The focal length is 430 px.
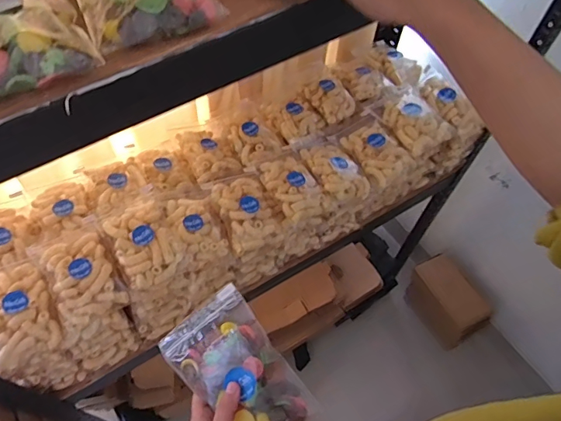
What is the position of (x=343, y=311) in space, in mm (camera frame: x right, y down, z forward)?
(184, 300, 1303)

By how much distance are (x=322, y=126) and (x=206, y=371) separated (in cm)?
49.9

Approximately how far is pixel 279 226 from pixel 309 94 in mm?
275

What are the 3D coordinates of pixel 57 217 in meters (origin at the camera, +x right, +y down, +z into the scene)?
(-0.320, 0.009, 0.597)

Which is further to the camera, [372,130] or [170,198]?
[372,130]

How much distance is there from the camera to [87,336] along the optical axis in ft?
1.823

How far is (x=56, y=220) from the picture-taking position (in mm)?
594

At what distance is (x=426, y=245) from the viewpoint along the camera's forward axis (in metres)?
1.442

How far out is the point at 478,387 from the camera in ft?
4.569

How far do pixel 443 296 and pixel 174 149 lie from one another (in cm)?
91.8

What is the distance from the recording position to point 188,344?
0.417m

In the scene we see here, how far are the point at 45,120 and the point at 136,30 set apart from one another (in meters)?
0.661

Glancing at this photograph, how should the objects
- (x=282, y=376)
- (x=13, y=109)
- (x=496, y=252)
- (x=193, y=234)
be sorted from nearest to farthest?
(x=13, y=109), (x=282, y=376), (x=193, y=234), (x=496, y=252)

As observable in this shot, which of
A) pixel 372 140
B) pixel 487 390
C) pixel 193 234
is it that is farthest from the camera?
pixel 487 390

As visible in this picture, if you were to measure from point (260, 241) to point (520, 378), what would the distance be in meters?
1.128

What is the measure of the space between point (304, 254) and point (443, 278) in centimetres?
68.7

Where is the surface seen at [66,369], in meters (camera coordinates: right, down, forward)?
(-0.314, 0.233, 0.611)

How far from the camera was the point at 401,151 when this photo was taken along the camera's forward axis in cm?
72.1

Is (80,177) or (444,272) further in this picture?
(444,272)

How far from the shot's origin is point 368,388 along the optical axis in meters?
1.342

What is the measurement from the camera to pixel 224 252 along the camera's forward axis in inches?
24.18

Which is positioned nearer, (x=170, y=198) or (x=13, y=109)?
(x=13, y=109)

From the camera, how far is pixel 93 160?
0.767 metres
